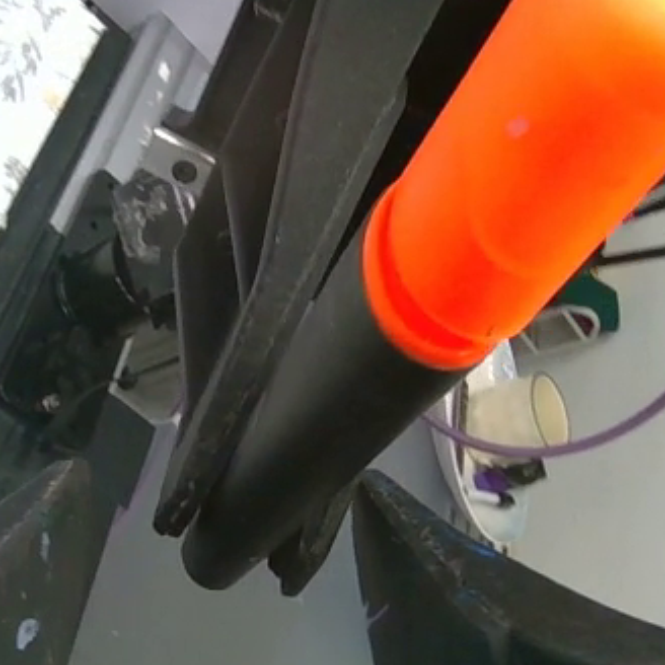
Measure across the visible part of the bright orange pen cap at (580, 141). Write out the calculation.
Real size ≈ 1.7 cm
Opposite edges: (483, 50), (639, 197)
Size in the image = √((639 - 483)² + (197 - 50)²) = 214 px
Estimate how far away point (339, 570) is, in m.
0.654
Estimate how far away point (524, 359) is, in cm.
282.8
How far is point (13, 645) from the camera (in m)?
0.100
